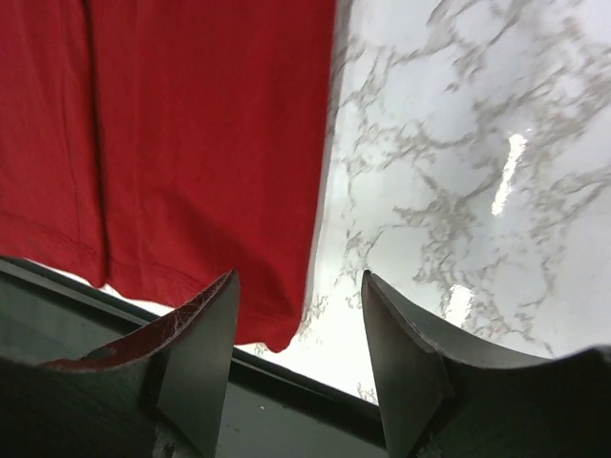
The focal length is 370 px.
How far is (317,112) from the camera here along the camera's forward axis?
0.166 m

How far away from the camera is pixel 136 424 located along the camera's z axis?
0.061m

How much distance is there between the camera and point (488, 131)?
0.147 meters

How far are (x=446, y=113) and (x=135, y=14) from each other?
0.161 meters

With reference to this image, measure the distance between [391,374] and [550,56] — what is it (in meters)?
0.124

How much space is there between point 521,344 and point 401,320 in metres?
0.108

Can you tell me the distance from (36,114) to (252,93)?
160 millimetres

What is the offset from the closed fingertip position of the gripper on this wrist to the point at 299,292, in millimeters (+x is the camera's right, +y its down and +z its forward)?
(0, 12, 49)

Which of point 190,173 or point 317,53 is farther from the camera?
point 190,173

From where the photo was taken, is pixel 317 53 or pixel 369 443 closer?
pixel 317 53

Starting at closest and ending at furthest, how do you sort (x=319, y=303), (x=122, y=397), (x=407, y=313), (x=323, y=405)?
1. (x=122, y=397)
2. (x=407, y=313)
3. (x=319, y=303)
4. (x=323, y=405)

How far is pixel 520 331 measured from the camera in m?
0.166

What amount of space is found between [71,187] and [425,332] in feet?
0.809

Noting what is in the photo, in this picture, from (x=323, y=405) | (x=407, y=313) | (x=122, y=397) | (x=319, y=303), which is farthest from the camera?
(x=323, y=405)

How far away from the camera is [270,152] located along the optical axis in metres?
0.181

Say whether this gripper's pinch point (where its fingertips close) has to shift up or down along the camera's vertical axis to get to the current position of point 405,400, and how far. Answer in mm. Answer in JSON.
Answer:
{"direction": "down", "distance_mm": 19}

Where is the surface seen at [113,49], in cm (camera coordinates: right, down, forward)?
(-10.3, -9.8, 19.9)

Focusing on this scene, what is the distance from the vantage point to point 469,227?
161mm

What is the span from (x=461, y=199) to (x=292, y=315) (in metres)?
0.104

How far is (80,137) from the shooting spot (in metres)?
0.224

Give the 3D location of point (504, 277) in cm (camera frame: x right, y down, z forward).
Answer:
(8.7, 2.1, 16.1)

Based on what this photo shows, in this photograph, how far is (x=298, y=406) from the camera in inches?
9.08

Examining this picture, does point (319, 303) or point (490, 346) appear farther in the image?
point (319, 303)

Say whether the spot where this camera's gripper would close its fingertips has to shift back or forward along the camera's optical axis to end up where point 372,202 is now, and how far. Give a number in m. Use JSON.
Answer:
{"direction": "forward", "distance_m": 0.025}

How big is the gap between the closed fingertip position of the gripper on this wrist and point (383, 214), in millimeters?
54

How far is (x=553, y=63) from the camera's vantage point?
0.133m

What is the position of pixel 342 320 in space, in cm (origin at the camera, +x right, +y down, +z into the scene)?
(2.1, 4.8, 20.0)
